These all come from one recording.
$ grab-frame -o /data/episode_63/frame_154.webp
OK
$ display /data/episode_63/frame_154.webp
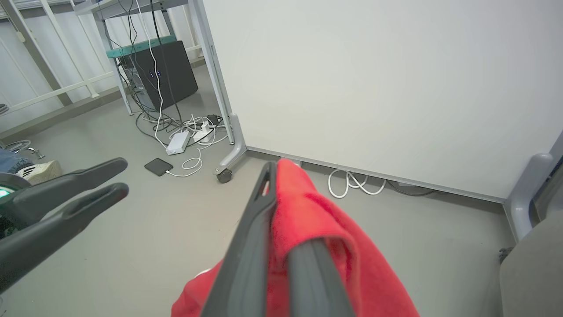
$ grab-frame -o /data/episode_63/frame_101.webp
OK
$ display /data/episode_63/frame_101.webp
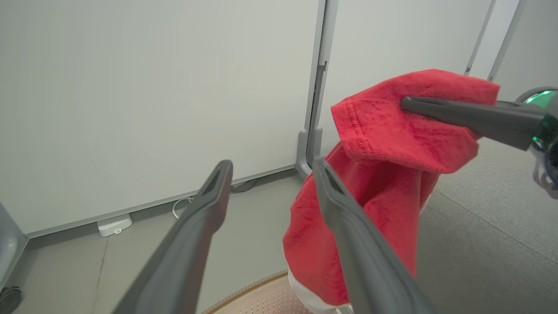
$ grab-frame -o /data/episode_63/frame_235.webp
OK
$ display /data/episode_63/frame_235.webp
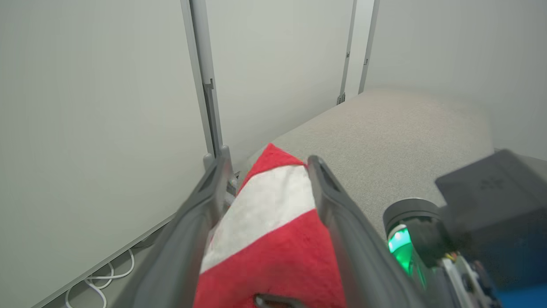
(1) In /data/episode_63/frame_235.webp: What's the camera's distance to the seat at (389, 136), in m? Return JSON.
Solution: {"value_m": 0.601}
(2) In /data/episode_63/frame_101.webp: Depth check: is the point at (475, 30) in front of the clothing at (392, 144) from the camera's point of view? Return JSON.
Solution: {"value": false}
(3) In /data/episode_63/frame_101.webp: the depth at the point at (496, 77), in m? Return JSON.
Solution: {"value_m": 1.084}
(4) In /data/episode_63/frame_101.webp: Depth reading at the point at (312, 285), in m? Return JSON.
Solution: {"value_m": 0.194}
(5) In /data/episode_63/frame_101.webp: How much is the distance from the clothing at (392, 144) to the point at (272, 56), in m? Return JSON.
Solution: {"value_m": 0.606}
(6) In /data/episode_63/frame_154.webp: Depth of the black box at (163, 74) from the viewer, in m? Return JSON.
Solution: {"value_m": 1.740}
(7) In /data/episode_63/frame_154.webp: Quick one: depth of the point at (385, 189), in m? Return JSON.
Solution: {"value_m": 0.765}
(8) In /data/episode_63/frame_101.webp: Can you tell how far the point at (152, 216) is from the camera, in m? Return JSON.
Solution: {"value_m": 0.733}
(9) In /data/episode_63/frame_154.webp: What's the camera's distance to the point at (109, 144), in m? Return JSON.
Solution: {"value_m": 1.419}
